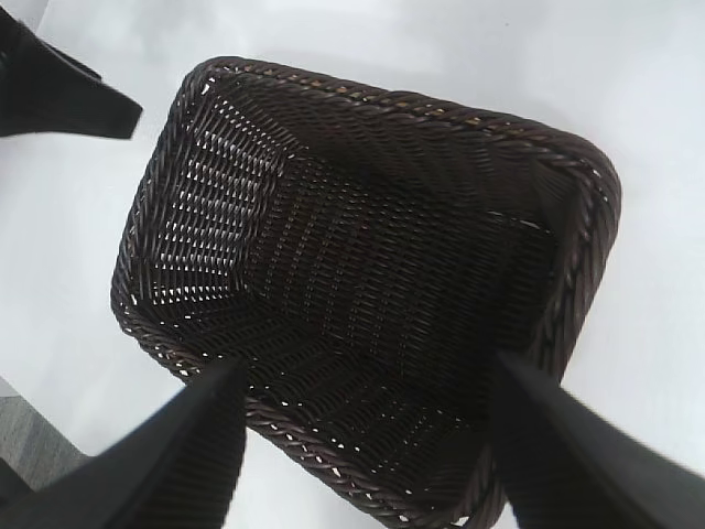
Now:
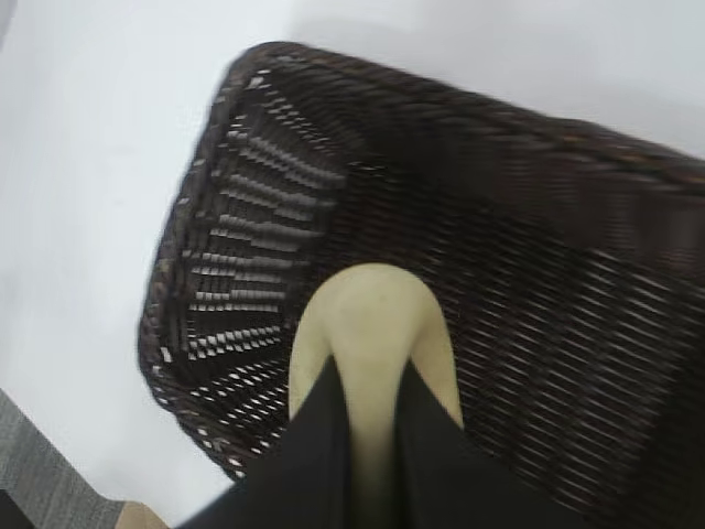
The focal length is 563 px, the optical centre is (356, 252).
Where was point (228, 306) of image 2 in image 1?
[186, 267]
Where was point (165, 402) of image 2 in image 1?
[130, 331]
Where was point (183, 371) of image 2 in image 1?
[147, 312]
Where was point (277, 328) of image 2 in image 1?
[226, 288]
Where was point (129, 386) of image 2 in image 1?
[110, 356]
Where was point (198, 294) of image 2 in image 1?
[162, 256]
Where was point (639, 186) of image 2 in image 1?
[443, 131]
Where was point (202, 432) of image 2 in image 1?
[157, 348]
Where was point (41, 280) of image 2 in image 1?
[38, 277]
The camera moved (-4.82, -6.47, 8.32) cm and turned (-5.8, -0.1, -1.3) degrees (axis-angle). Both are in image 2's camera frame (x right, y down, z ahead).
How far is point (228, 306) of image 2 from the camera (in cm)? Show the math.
Match in image 1: (186, 267)
Lens distortion: small
With the camera's turn undone = (186, 267) rotated by (5.8, 0.1, 1.3) degrees = (187, 206)
Shift in y = 206 - 306 = -100 px
Pixels from centre = 206 - 252 = -46 px
Depth = (focal length × move down - pixels from centre × move ahead) / shift = (563 × (-6.47) - (-46) × 8.32) / (-100) = (-3642.61 - (-382.72)) / (-100) = -3259.89 / (-100) = 32.6 cm
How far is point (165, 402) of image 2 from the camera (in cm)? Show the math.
Match in image 1: (130, 331)
Lens distortion: small
With the camera's turn undone = (130, 331) rotated by (5.8, 0.1, 1.3) degrees = (132, 268)
Shift in y = 268 - 402 = -134 px
Pixels from centre = 268 - 252 = 16 px
Depth = (focal length × move down - pixels from centre × move ahead) / shift = (563 × (-6.47) - 16 × 8.32) / (-134) = (-3642.61 - 133.12) / (-134) = -3775.73 / (-134) = 28.2 cm
